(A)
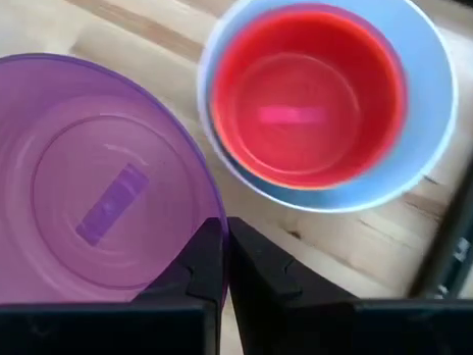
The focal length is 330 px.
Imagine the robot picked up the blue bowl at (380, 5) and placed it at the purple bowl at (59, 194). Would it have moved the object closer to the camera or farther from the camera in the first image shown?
closer

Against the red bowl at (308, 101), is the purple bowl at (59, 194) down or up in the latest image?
down

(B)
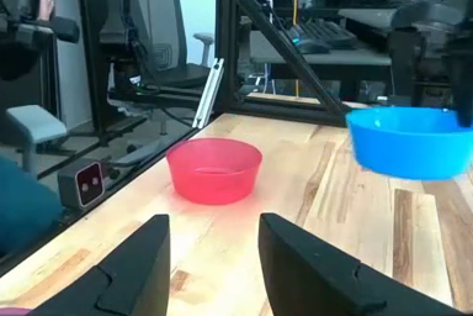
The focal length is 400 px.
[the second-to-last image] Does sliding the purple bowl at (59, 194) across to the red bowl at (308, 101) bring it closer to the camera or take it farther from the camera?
farther

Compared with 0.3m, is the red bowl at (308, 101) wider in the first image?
no

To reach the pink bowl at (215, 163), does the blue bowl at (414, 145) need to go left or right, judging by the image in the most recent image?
left

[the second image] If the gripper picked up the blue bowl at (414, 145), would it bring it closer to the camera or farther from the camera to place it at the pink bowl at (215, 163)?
farther

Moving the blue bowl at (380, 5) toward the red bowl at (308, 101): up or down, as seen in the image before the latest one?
down

